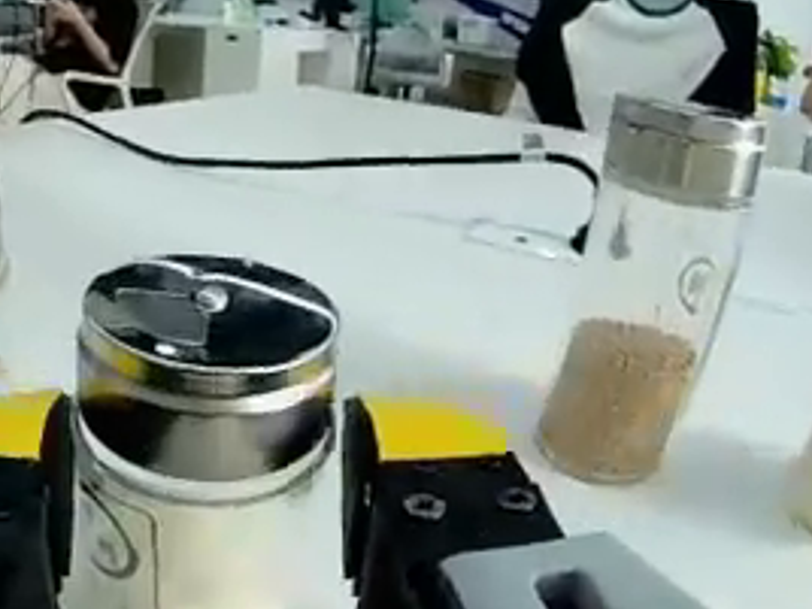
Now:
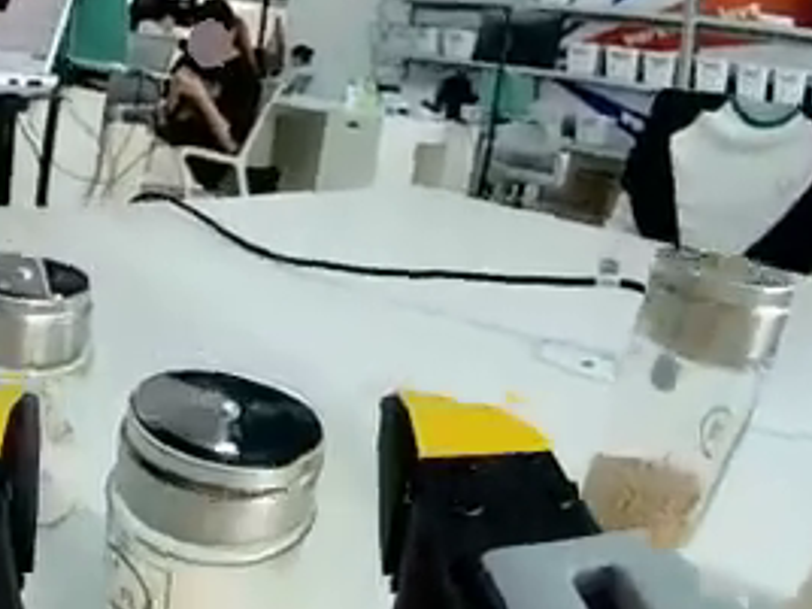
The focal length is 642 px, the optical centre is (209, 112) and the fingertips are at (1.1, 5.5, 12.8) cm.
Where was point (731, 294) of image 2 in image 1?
[703, 129]
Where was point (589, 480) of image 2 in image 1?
[570, 355]
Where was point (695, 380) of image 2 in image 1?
[672, 227]
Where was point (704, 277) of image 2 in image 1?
[672, 112]
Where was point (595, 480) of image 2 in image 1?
[579, 350]
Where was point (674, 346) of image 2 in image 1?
[647, 189]
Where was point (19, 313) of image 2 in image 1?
out of view
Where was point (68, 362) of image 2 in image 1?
out of view
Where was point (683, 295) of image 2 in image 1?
[655, 131]
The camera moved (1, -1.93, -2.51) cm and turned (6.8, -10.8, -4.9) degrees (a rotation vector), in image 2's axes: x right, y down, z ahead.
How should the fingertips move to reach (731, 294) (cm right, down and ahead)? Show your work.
In image 1: (703, 129)
Lens distortion: too large to triangulate
Estimated depth ~ 13.2 cm
Right of the camera ~ 14.9 cm
Down from the camera ~ 5.2 cm
Offset = (right, down, depth) - fingertips = (14.9, 5.2, 13.2) - (1.1, 5.5, 12.8) = (13.8, -0.3, 0.4) cm
Would closing now pinch that exact spot? no
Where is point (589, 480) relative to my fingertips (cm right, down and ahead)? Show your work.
In image 1: (570, 355)
Lens distortion: too large to triangulate
Estimated depth ~ 16.1 cm
Right of the camera ~ 12.8 cm
Down from the camera ~ 12.4 cm
Offset = (right, down, depth) - fingertips = (12.8, 12.4, 16.1) - (1.1, 5.5, 12.8) = (11.7, 6.9, 3.3) cm
Would closing now pinch that exact spot? no
